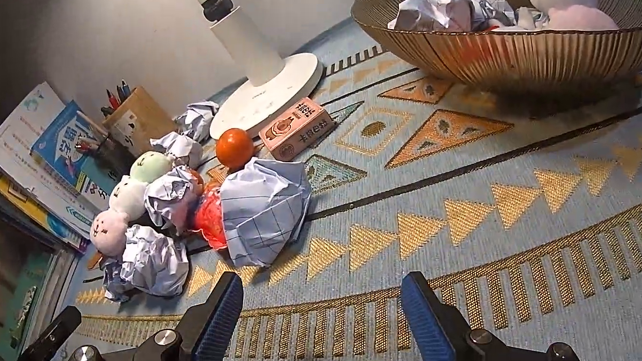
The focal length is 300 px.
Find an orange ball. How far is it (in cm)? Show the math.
Pixel: (234, 148)
Edges: (219, 161), (249, 136)
Apparent size = √((249 - 219)² + (161 - 136)²) = 39 px
Real size ≈ 3.7 cm
Depth = focal length × real size / apparent size = 300 × 3.7 / 39 = 28.5 cm
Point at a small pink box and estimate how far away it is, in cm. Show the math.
Pixel: (297, 128)
Edges: (267, 151), (324, 109)
Apparent size = √((324 - 267)² + (151 - 109)²) = 71 px
Real size ≈ 5.7 cm
Depth = focal length × real size / apparent size = 300 × 5.7 / 71 = 24.1 cm
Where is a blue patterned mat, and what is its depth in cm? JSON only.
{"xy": [486, 206], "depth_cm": 13.4}
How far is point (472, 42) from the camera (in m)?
0.11
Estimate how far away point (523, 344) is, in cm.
8.8
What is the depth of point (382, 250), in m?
0.15
